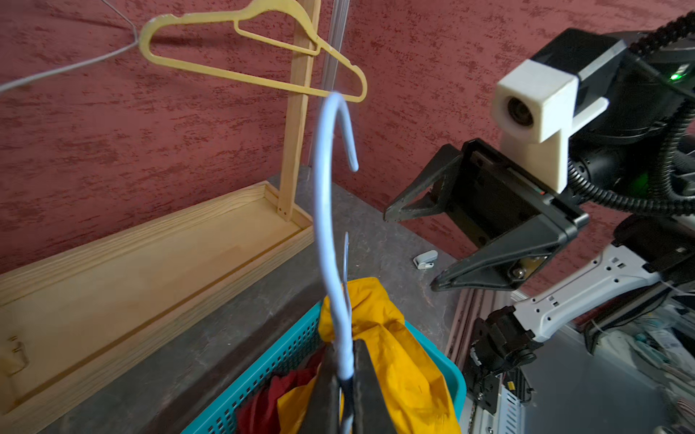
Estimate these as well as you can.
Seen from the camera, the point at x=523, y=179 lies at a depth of 17.7cm.
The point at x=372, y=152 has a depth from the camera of 87.2cm.
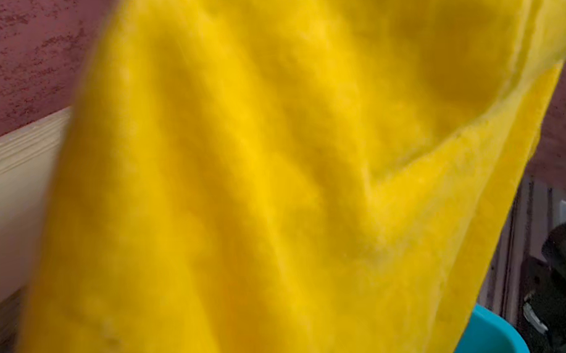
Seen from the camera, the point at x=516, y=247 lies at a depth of 68.1cm.
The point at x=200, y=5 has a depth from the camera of 4.8cm.
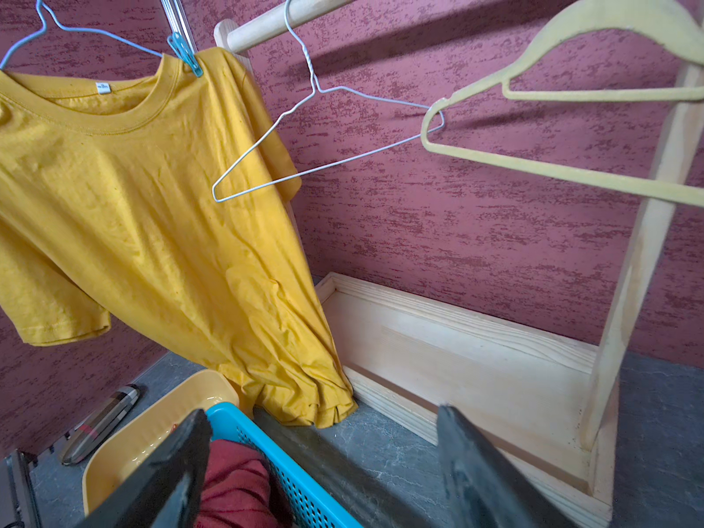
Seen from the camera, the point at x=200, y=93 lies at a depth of 39.5cm.
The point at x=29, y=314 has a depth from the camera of 32.3cm.
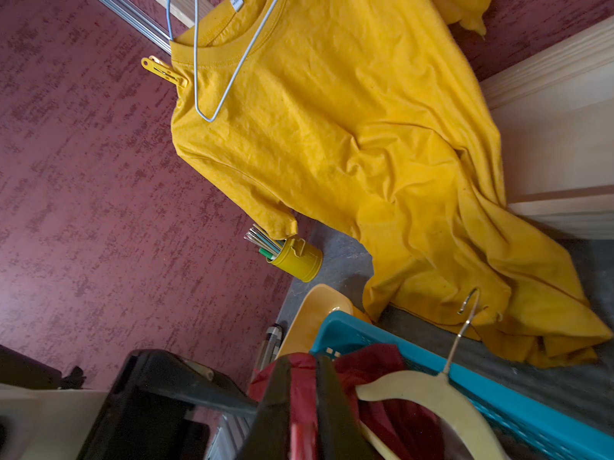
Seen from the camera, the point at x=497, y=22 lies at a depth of 38.2cm.
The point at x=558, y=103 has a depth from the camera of 34.8cm.
